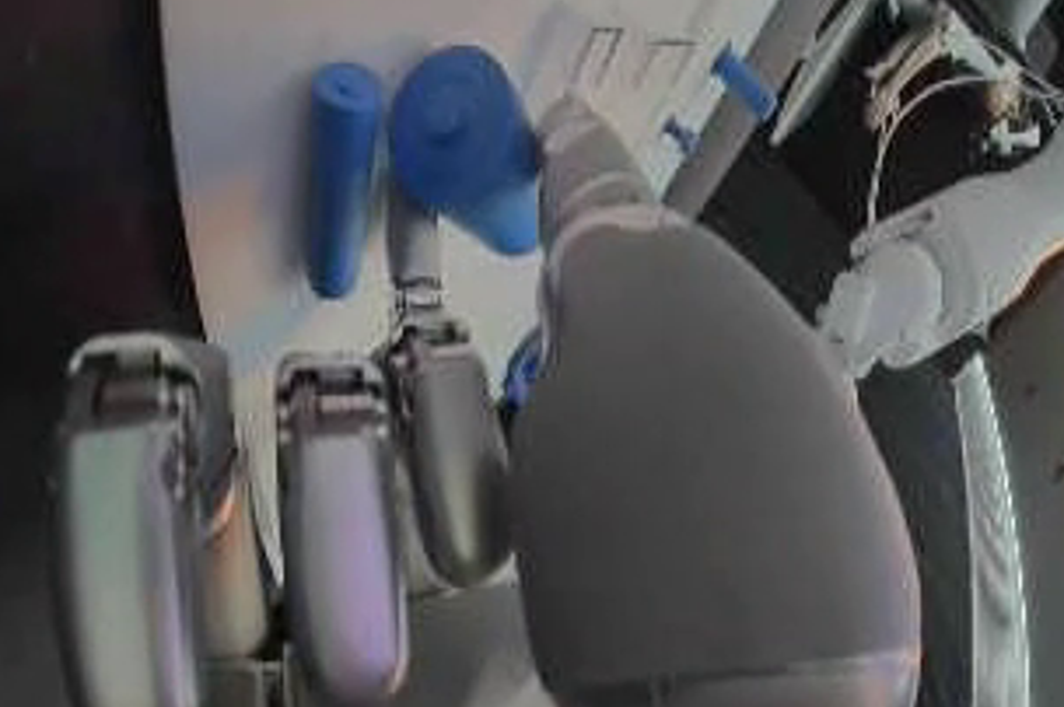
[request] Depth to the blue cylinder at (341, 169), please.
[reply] 9.0 centimeters
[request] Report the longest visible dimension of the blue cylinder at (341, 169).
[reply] 4.7 centimeters
